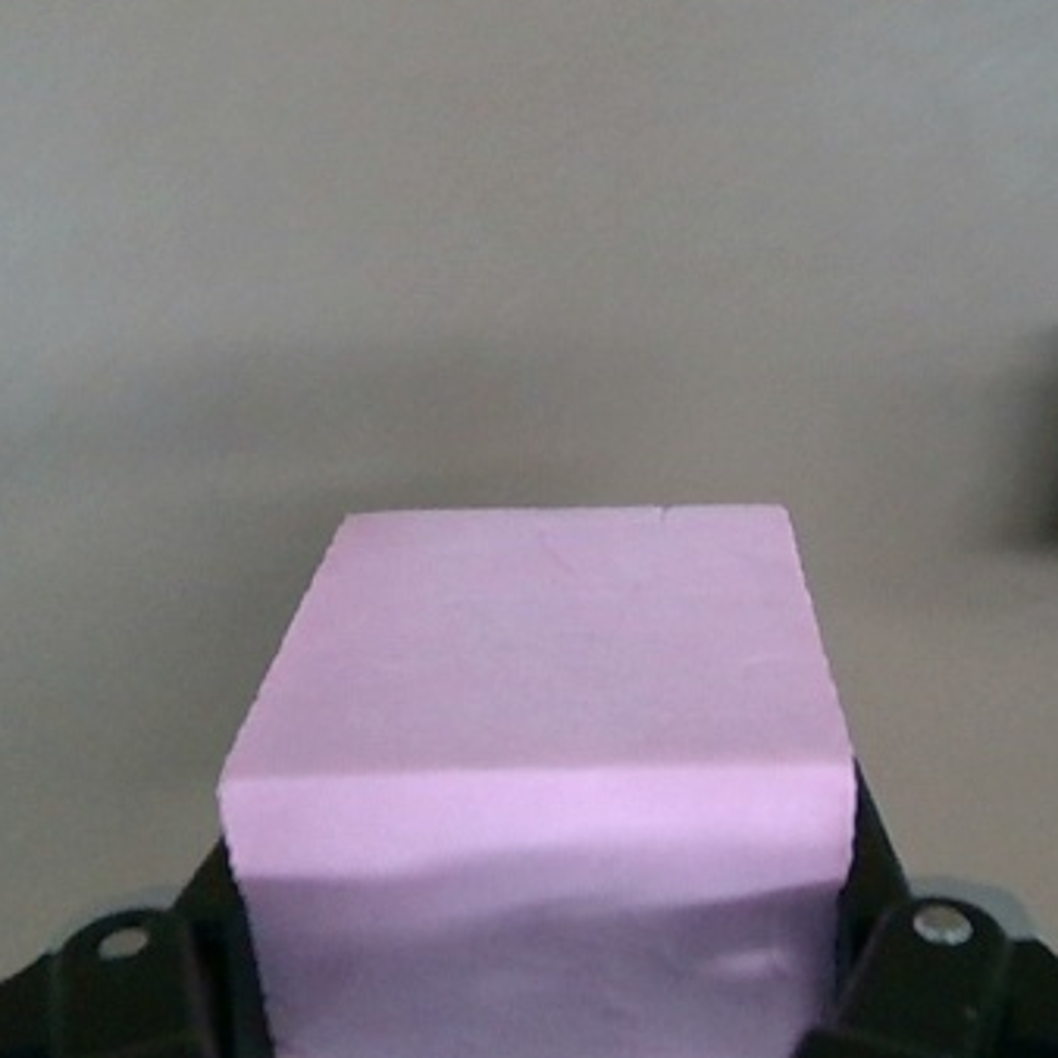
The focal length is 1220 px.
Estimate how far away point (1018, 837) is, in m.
0.355
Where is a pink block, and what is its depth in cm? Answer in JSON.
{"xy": [536, 784], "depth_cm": 11.5}
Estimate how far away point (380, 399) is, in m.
0.348
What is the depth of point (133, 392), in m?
0.351
